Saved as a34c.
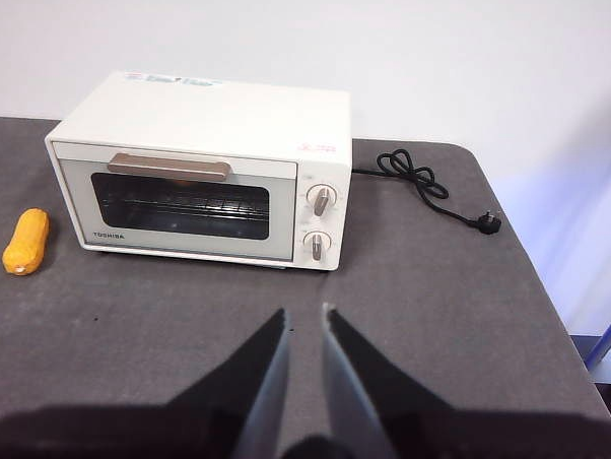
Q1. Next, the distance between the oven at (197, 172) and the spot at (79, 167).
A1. 154 mm

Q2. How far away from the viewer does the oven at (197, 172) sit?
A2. 527 mm

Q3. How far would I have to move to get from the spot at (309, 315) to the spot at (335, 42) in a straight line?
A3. 549 mm

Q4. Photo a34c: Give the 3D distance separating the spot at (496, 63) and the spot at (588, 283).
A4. 807 mm

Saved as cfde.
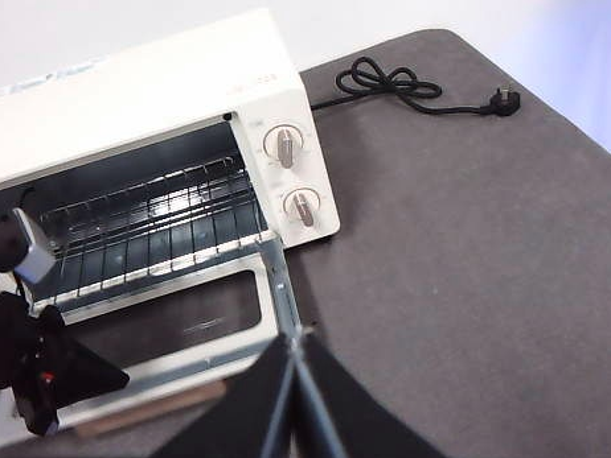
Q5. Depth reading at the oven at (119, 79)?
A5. 617 mm

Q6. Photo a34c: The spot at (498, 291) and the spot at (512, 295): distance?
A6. 21 mm

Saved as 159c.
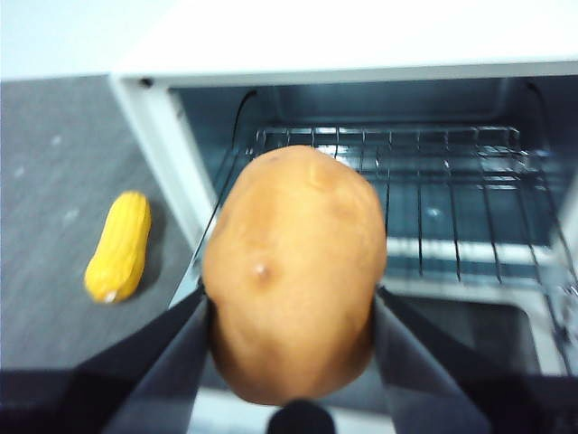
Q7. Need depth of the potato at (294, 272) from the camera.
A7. 104 mm

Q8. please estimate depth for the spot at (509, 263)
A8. 314 mm

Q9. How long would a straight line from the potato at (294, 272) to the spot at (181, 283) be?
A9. 263 mm

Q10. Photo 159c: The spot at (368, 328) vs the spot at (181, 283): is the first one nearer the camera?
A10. yep

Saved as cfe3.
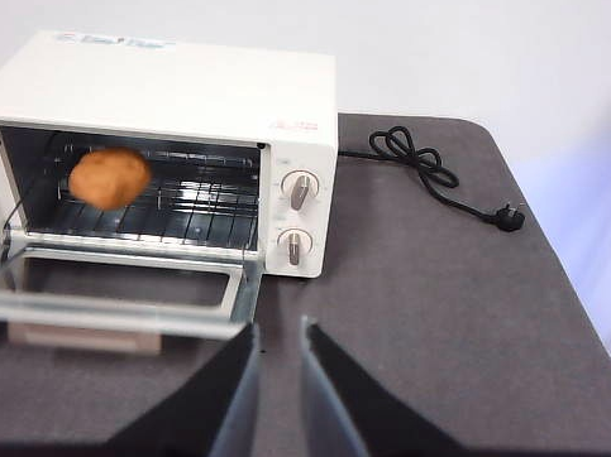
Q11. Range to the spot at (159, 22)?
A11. 903 mm

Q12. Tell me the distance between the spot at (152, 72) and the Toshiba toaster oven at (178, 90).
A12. 49 mm

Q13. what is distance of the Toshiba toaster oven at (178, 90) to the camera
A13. 588 mm

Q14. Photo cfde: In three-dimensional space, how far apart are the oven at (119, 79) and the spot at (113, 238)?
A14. 189 mm

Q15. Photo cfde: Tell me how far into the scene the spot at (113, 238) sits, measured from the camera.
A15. 702 mm

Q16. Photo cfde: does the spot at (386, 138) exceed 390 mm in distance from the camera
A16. yep

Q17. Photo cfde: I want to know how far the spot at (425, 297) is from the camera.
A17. 583 mm

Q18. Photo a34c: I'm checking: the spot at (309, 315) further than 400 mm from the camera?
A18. yep

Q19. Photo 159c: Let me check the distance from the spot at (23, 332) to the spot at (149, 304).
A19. 113 mm

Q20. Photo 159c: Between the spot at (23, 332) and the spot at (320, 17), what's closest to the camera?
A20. the spot at (320, 17)

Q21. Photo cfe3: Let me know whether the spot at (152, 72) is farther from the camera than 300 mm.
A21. yep

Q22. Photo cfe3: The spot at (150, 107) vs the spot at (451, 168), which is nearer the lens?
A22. the spot at (150, 107)

